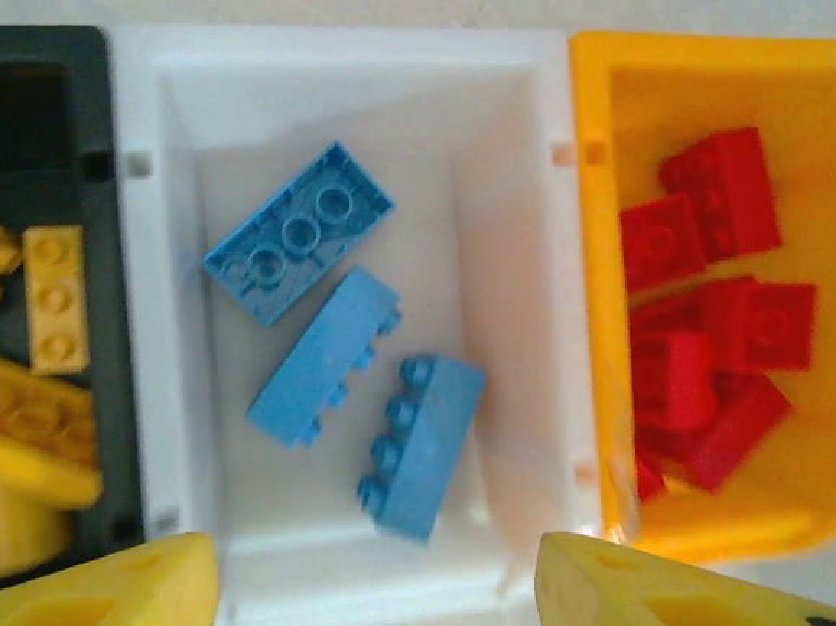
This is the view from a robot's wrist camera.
Question: In this picture, the black bin yellow bricks at (6, 419) is left of the gripper or right?
Answer: left

Question: In which direction and by how much should the end effector translate sideways to align with the yellow-orange bin red bricks at (706, 318), in m?
Answer: 0.121 m right

Question: Give the along-axis distance from the fingertip plane to the yellow-orange bin red bricks at (706, 318). I need it in m.
Answer: ~0.121 m

Question: From this vantage point, how far off is the black bin yellow bricks at (6, 419), in m?
Answer: ~0.180 m

